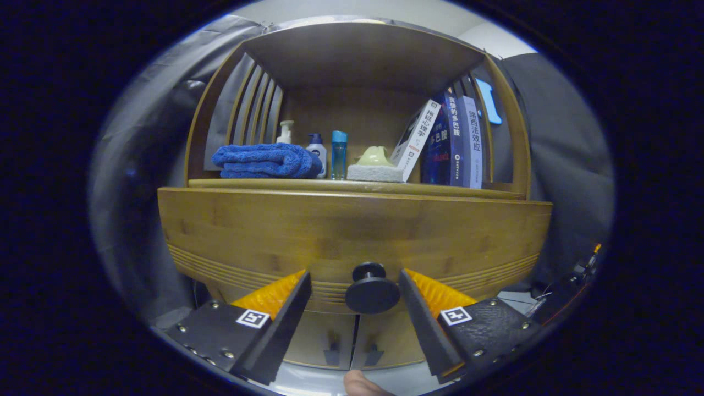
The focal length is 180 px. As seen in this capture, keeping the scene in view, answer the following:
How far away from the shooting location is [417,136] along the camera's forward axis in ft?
1.163

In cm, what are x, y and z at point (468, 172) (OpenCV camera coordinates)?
(24.0, -8.1, 32.7)

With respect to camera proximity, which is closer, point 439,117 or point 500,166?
point 439,117

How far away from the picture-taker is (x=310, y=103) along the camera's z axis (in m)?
0.493

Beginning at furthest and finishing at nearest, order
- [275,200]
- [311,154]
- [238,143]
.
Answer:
[238,143] > [311,154] > [275,200]

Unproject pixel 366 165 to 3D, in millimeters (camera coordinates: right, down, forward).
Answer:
(12, -58, 220)

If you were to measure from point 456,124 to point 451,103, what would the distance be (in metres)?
0.068

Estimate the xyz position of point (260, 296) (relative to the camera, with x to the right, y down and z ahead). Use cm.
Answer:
(-6.3, 6.9, 9.2)

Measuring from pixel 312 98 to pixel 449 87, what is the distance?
0.451 m

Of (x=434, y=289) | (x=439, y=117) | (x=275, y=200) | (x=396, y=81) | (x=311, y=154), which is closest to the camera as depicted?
(x=434, y=289)

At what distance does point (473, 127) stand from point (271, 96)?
0.537m

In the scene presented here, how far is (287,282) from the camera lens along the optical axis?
11.9 centimetres

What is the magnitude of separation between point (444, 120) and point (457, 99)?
0.277 ft

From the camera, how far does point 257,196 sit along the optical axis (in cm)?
13.5

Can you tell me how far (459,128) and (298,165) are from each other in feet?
1.161

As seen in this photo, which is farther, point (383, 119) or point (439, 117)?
point (383, 119)

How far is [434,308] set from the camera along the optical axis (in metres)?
0.083

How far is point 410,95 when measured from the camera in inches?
19.64

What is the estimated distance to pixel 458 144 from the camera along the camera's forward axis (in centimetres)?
33.2

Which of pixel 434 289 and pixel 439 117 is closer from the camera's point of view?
pixel 434 289

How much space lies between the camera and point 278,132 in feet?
1.573

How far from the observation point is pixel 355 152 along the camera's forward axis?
527mm

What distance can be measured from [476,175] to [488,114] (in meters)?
0.588
